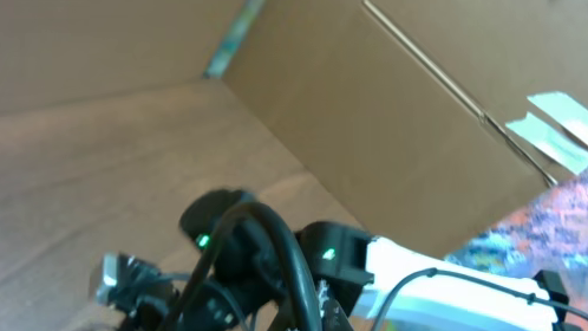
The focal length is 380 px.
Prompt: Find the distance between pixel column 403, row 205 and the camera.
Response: 100.1 cm from the camera.

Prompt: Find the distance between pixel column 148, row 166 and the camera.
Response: 79.9 cm from the camera.

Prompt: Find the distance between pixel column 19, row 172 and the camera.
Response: 64.6 cm from the camera.

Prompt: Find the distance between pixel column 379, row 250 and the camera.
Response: 35.8 cm from the camera.

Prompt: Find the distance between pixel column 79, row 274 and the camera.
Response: 58.9 cm from the camera.

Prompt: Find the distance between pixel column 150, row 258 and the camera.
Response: 67.0 cm from the camera.

